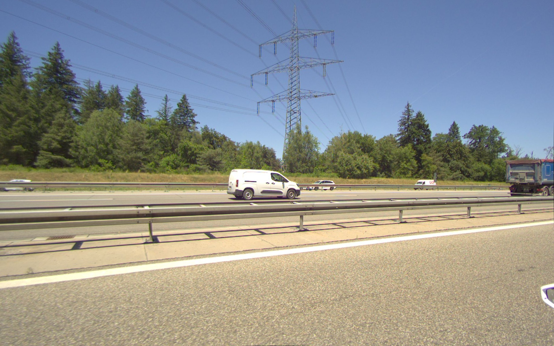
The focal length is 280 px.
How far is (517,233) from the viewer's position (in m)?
7.78

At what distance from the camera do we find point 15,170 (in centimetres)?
4589

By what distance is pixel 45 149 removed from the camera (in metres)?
57.7

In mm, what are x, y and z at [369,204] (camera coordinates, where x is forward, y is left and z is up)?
(8674, -2748, -878)

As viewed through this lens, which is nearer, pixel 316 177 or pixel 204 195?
pixel 204 195

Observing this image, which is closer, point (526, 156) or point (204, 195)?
point (204, 195)

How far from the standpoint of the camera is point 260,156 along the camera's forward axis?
256 ft

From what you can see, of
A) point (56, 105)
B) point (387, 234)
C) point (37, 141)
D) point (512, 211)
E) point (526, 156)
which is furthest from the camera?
point (56, 105)

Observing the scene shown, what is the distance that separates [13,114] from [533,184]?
8269cm

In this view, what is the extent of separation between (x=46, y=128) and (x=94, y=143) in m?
10.8

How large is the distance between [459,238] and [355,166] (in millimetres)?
72617

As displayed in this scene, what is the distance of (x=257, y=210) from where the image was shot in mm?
6959

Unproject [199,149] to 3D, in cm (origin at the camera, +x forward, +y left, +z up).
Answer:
(7395, 2065, 637)

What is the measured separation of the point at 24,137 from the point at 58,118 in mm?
6879

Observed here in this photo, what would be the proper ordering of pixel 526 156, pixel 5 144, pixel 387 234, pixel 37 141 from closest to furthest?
1. pixel 387 234
2. pixel 526 156
3. pixel 5 144
4. pixel 37 141

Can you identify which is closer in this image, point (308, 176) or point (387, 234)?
point (387, 234)

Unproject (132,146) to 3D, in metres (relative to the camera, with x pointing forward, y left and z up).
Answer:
(65.90, 34.06, 6.40)

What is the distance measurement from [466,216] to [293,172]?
6155 centimetres

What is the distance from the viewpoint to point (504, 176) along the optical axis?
25.0 m

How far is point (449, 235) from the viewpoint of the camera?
7304mm

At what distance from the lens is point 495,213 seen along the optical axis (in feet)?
39.2

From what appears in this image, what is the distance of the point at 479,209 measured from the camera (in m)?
13.7

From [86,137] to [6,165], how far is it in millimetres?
13933
